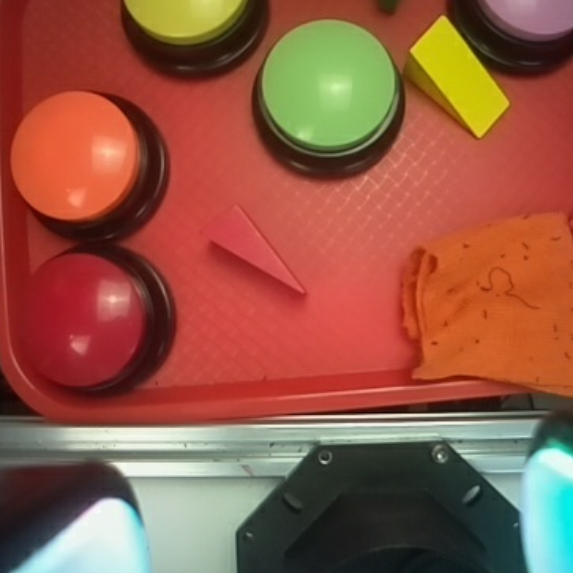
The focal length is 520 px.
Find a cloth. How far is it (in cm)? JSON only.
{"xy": [501, 303], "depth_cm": 27.5}
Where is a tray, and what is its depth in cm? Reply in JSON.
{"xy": [337, 384], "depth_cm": 29.1}
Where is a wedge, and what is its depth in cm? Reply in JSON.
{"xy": [258, 250], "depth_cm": 27.6}
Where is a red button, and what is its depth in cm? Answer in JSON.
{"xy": [87, 319], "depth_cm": 26.1}
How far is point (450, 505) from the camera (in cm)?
26.1
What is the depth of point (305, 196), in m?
0.30
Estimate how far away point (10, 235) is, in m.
0.28
